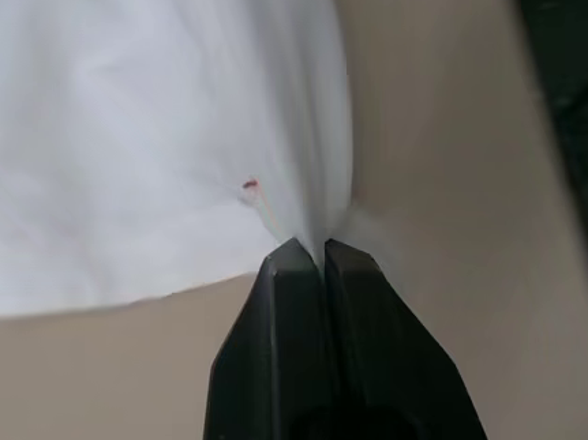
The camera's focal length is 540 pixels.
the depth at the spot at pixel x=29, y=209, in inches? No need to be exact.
7 in or so.
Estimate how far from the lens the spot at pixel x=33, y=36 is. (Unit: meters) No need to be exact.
That's 0.20 m.
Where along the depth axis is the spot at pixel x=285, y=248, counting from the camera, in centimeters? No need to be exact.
Close to 9 cm.
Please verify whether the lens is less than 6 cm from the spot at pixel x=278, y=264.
no
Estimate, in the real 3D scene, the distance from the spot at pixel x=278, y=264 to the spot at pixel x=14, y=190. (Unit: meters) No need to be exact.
That's roughly 0.15 m.
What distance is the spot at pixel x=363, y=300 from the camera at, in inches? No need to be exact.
Its depth is about 3 in.
